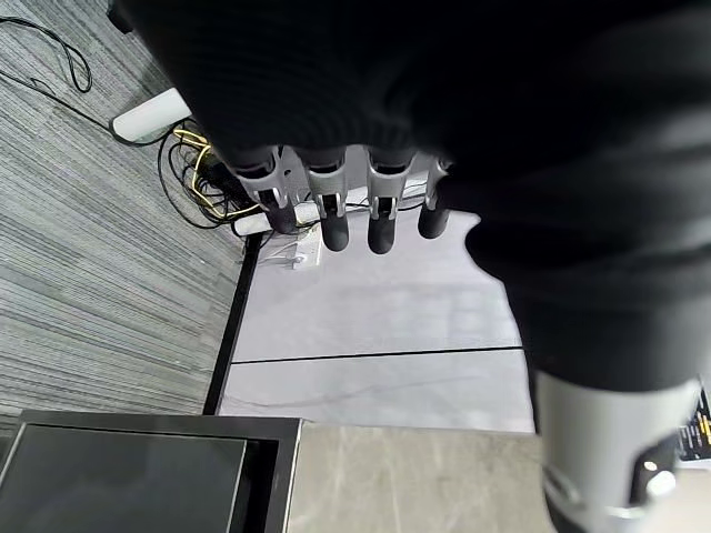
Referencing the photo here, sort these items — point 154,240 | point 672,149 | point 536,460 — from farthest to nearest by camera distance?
point 154,240 → point 536,460 → point 672,149

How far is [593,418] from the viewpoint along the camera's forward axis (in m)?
0.069

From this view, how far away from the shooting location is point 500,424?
2.027 ft

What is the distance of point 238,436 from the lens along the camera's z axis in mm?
292

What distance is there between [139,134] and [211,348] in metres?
0.490

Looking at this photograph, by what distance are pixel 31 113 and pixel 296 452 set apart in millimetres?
748

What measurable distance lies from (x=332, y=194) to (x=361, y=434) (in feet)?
0.597

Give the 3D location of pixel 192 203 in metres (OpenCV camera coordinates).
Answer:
(-0.414, -0.204, 0.850)

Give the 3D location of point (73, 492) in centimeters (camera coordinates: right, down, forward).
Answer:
(-27.2, 19.4, 32.6)

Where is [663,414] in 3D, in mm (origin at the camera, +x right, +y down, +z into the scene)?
(56, 24, 65)

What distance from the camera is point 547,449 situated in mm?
84

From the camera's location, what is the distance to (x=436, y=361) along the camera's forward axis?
0.700 meters

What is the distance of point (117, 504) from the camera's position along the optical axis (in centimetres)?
30.3

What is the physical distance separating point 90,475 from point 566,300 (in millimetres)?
432

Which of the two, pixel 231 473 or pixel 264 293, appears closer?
pixel 231 473

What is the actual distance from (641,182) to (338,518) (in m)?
0.260

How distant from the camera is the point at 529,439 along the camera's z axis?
0.218m

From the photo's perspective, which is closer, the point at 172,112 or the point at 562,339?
the point at 562,339

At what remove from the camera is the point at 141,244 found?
0.742 m

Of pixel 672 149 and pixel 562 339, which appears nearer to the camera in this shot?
pixel 672 149

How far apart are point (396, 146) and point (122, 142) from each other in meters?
0.863

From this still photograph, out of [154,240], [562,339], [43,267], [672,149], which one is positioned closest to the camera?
[672,149]

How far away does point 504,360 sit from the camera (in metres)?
0.661
